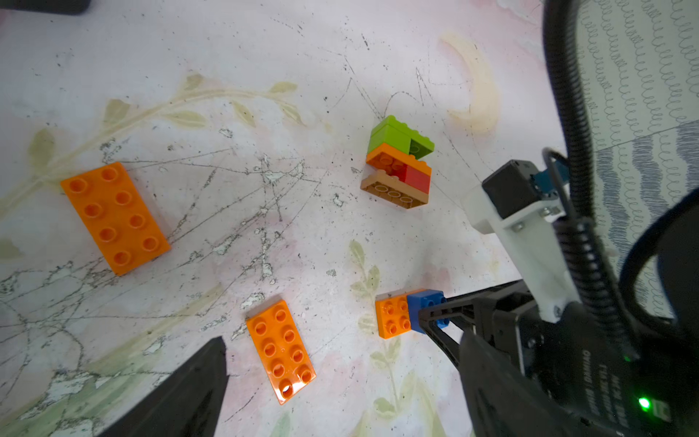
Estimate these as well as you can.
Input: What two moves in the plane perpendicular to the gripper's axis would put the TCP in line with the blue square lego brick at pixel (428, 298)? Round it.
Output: 0.08 m to the right, 0.09 m down
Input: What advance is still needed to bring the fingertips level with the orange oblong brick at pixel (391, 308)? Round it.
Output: 0.11 m
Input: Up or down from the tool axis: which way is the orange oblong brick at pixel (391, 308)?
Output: down
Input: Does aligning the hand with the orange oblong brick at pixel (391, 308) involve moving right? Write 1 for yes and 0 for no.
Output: 1
